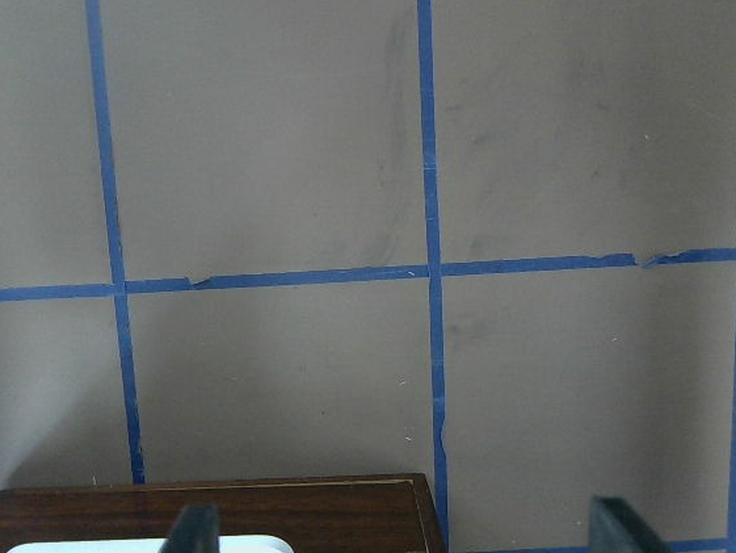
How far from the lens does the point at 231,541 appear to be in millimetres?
320

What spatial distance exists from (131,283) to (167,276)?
0.028 meters

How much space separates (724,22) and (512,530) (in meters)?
0.420

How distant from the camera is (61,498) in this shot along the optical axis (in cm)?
46.4

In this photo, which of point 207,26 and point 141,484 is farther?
point 141,484

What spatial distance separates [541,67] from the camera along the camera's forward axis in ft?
1.479

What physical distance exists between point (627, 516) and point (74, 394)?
0.453m

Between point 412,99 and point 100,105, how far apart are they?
232 millimetres

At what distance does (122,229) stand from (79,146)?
0.225ft

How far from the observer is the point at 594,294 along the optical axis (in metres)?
0.471

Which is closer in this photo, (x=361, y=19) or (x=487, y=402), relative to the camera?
(x=361, y=19)

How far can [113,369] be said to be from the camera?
0.475 metres

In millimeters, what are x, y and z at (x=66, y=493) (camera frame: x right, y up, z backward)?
(-238, -171, -471)

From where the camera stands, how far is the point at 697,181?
46.2 cm

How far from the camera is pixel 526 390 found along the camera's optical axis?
18.86 inches

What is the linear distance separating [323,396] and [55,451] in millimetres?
221

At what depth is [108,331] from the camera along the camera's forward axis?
1.545 feet

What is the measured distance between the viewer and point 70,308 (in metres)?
0.468

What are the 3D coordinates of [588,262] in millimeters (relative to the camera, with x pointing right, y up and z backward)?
(169, 11, -468)

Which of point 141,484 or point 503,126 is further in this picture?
point 141,484

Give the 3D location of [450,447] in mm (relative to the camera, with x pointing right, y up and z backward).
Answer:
(66, -137, -484)
